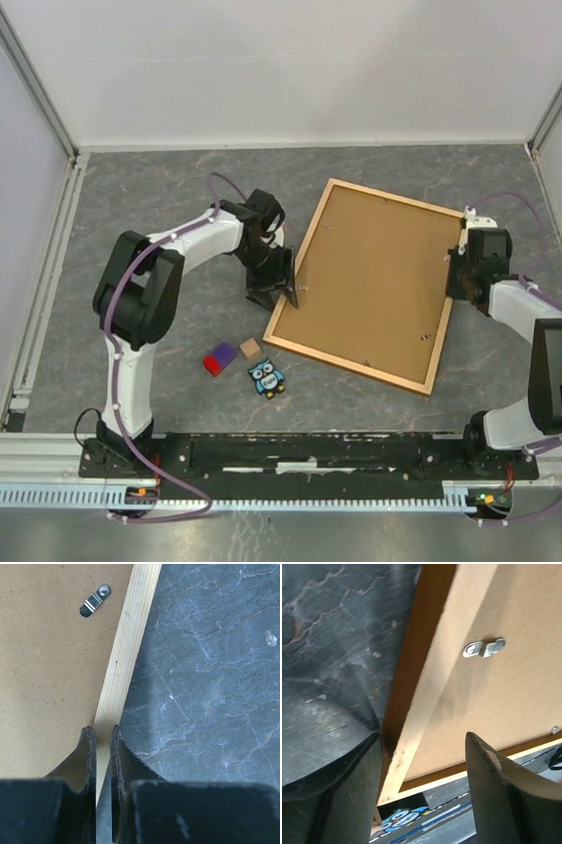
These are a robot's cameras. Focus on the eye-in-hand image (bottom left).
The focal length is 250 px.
Q: Is the moulding at (133, 640) on the left or right of the gripper as seen in the photo?
A: Right
Q: Ignoring left-right and up-down, how far ahead of the fingers along the gripper's pointing direction is the moulding at (133, 640)? I need it in inches.
A: 1.5 inches
